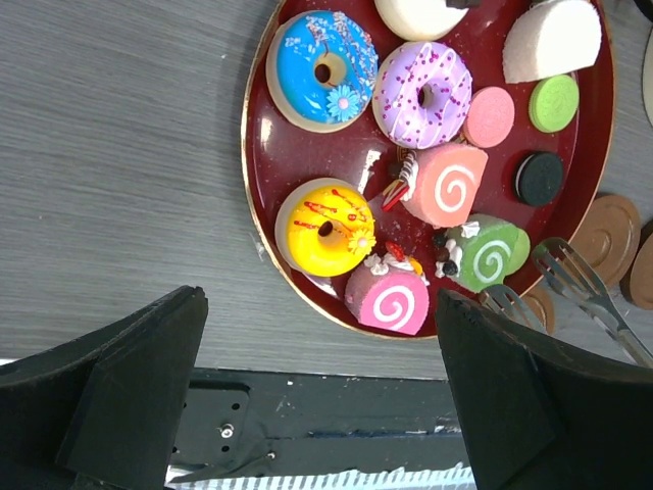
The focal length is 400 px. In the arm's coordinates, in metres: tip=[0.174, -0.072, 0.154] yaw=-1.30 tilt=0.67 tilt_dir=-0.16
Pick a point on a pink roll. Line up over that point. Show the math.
Pink roll: pixel (390, 298)
Where the gripper would land: (262, 228)
Error right in the picture ≈ 0.088 m
Error up in the picture ≈ -0.057 m
Picture right, in the arm's axes = (cos(yaw), sin(yaw)) = (cos(-1.30), sin(-1.30)) = (0.267, -0.964)
Picture up, in the arm's axes = (-sin(yaw), cos(yaw)) = (0.964, 0.267)
Move = error right · picture right + error up · picture up = 0.088 · (0.267, -0.964) + (-0.057) · (0.964, 0.267) = (-0.031, -0.100) m
New position = tip + move = (0.174, -0.072) + (-0.031, -0.100) = (0.143, -0.172) m
Distance to move = √((-0.031)² + (-0.100)²) = 0.105 m
Already lined up (within 0.02 m)? 0.105 ≥ 0.02, so no
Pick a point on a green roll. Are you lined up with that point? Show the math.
Green roll: pixel (488, 253)
Where the gripper would land: (262, 228)
Error right in the picture ≈ 0.169 m
Error up in the picture ≈ -0.030 m
Picture right, in the arm's axes = (cos(yaw), sin(yaw)) = (cos(-1.30), sin(-1.30)) = (0.267, -0.964)
Picture up, in the arm's axes = (-sin(yaw), cos(yaw)) = (0.964, 0.267)
Move = error right · picture right + error up · picture up = 0.169 · (0.267, -0.964) + (-0.030) · (0.964, 0.267) = (0.016, -0.171) m
New position = tip + move = (0.174, -0.072) + (0.016, -0.171) = (0.190, -0.243) m
Distance to move = √(0.016² + (-0.171)²) = 0.172 m
Lined up (within 0.02 m)? 0.172 ≥ 0.02, so no
